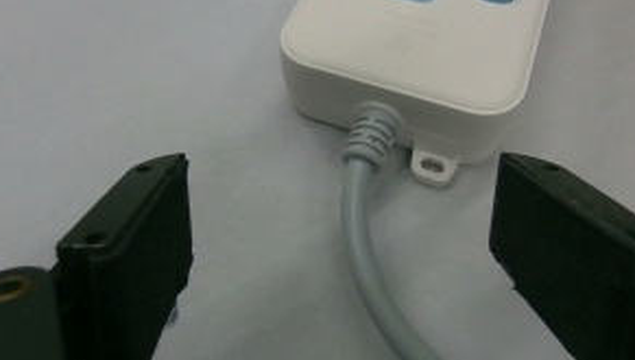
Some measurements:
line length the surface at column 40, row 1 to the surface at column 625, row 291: 22.2cm
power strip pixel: column 433, row 9
